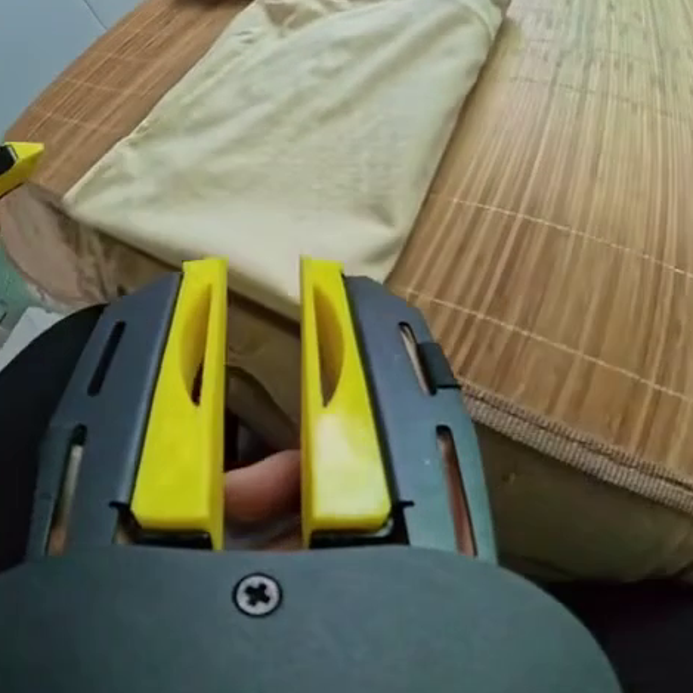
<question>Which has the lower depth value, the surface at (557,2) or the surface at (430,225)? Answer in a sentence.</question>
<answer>Pretty sure it's the surface at (430,225).</answer>
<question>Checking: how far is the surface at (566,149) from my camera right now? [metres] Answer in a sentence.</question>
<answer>It's roughly 0.299 m from the lens.</answer>
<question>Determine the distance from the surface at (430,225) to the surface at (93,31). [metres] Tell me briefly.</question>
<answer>Approximately 1.679 m.</answer>
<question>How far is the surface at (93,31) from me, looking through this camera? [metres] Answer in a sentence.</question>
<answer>It's about 1.067 m away.</answer>
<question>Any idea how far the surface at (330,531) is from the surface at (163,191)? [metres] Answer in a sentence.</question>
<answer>I'd say 0.374 m.</answer>
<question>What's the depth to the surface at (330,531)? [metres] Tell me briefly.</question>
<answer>Close to 0.068 m.</answer>
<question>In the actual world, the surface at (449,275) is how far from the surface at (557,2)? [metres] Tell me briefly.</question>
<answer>Roughly 0.445 m in a straight line.</answer>
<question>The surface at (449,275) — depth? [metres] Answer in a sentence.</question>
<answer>I'd estimate 0.282 m.</answer>
